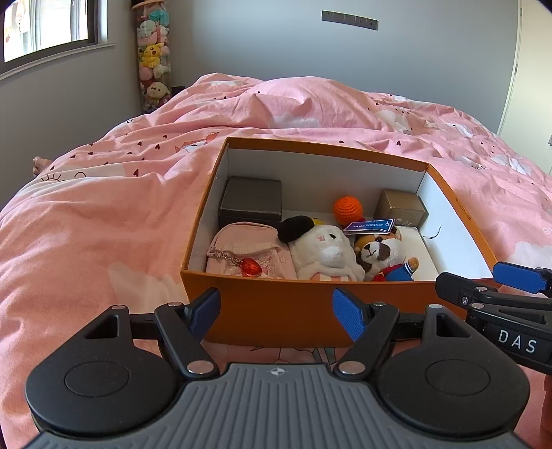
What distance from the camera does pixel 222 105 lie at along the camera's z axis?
618 millimetres

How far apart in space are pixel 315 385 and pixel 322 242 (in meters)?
0.196

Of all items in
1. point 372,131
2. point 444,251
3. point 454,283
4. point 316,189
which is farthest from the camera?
point 372,131

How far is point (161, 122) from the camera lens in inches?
23.12

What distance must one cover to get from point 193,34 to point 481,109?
102.02 inches

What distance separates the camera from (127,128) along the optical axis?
1.740ft

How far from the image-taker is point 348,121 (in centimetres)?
61.5

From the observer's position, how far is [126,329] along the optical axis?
72 millimetres

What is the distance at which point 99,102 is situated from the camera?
4.031 feet

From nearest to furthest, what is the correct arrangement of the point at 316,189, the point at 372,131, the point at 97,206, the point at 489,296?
the point at 489,296 → the point at 97,206 → the point at 316,189 → the point at 372,131

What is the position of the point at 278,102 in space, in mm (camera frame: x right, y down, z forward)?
(4, -339, 622)

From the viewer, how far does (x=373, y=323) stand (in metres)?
0.082

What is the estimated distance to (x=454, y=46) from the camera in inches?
52.17

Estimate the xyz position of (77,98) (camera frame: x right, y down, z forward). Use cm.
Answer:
(-118.0, -78.1, 102.3)

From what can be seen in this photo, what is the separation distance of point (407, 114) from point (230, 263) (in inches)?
33.46

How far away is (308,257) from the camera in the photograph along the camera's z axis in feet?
0.802

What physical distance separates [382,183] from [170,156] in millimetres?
396

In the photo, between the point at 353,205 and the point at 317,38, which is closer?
the point at 353,205

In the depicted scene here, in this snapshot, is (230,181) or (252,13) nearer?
(230,181)

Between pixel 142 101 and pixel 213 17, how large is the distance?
0.875m

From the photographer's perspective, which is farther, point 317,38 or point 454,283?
point 317,38

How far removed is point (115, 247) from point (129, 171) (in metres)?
0.227

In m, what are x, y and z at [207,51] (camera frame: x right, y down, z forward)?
(-0.544, -1.401, 1.604)
